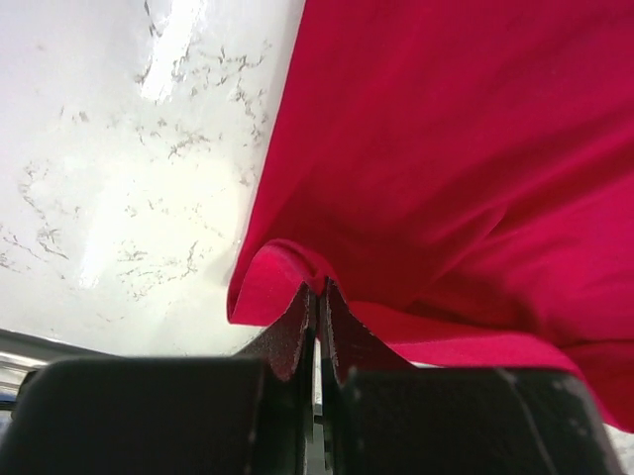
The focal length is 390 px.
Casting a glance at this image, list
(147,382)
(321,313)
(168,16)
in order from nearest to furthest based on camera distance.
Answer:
(147,382) < (321,313) < (168,16)

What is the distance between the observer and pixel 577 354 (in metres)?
0.264

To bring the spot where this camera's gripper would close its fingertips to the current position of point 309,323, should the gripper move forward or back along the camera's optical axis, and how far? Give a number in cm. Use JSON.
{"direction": "back", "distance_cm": 5.1}

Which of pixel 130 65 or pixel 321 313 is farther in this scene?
pixel 130 65

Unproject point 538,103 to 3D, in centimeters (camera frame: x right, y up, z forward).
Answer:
(8.9, 5.6, 15.8)

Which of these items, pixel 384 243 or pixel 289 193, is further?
pixel 384 243

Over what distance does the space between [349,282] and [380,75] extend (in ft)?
0.364

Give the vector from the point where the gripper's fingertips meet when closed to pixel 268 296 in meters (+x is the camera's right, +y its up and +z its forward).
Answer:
(-0.028, -0.013, 0.064)

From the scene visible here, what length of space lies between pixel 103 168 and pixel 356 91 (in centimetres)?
11.2

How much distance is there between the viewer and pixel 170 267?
0.209 metres

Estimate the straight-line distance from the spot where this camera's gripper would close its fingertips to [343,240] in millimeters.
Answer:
55

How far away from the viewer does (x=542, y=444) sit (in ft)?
0.096

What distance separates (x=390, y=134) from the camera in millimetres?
164

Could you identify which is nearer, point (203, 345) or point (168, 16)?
point (168, 16)

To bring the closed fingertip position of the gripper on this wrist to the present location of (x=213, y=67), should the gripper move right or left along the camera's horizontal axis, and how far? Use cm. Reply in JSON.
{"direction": "left", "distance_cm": 3.8}

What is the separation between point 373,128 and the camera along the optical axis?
0.162 m

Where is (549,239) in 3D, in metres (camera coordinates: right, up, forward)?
(0.121, 0.000, 0.206)

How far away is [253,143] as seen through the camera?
162 millimetres

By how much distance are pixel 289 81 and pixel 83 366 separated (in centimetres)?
13.0

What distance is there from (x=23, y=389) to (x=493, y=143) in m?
0.354

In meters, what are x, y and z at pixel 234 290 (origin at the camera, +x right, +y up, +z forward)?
(-0.049, -0.028, 0.216)

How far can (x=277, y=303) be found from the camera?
216mm

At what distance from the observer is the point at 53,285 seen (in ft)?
0.700

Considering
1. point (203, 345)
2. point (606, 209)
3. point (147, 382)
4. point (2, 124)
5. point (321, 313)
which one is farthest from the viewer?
point (203, 345)

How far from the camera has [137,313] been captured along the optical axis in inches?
9.21

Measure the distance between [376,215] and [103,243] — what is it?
138 mm

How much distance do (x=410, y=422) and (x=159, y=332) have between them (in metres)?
0.250
